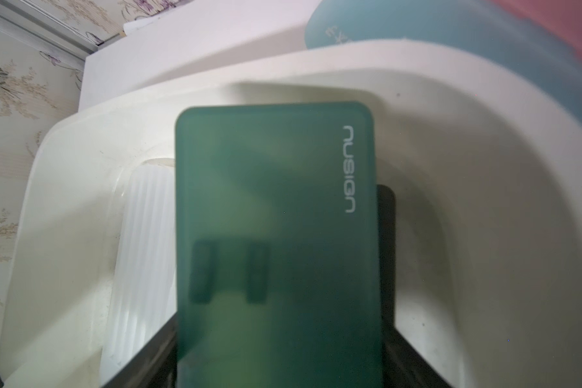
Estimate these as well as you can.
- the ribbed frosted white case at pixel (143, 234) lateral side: left
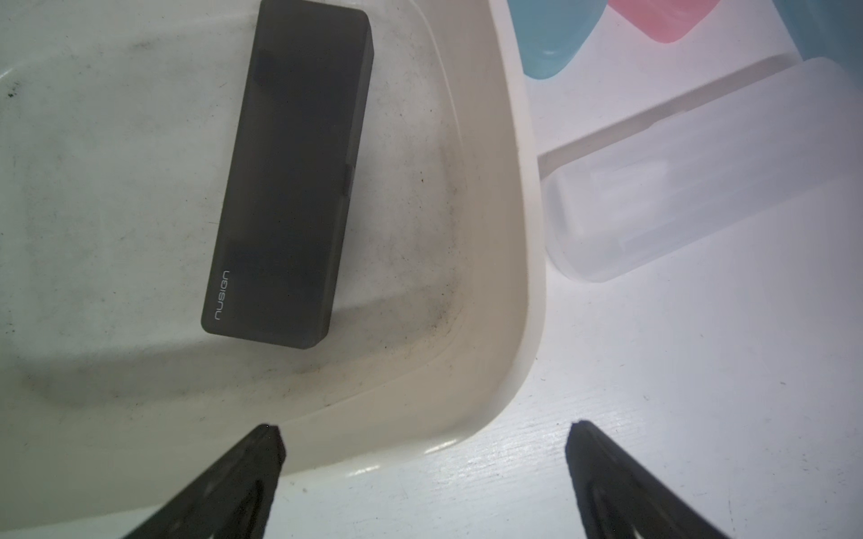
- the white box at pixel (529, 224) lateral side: right
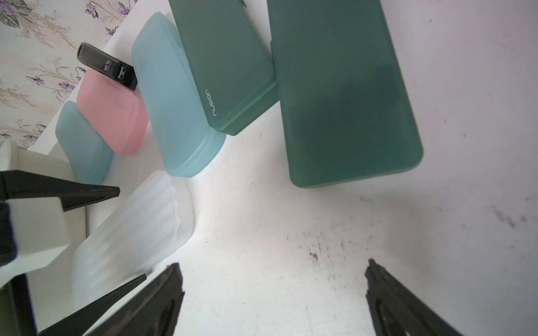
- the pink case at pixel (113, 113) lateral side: left
